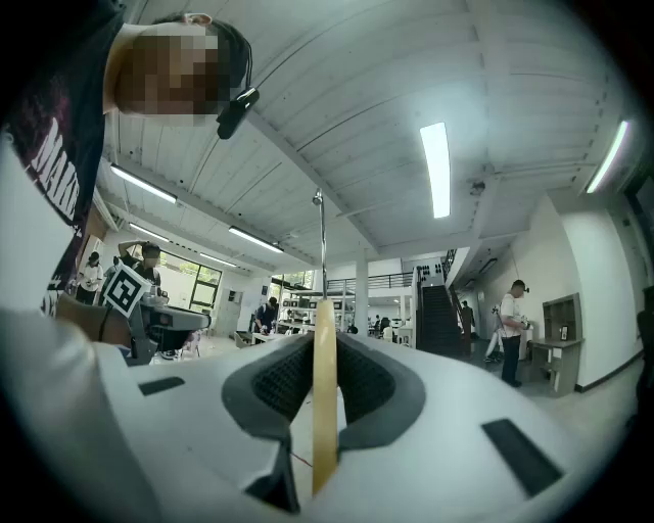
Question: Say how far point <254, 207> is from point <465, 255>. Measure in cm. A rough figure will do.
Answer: About 446 centimetres.

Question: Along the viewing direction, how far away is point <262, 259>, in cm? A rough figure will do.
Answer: It's 486 centimetres away.

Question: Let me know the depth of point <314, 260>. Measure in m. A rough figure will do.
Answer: Estimated at 4.39 metres.

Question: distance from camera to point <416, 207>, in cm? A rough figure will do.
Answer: 208 centimetres or so.

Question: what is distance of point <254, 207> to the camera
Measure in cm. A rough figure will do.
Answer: 240 centimetres, roughly.

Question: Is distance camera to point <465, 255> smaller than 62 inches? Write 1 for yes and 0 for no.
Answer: 0

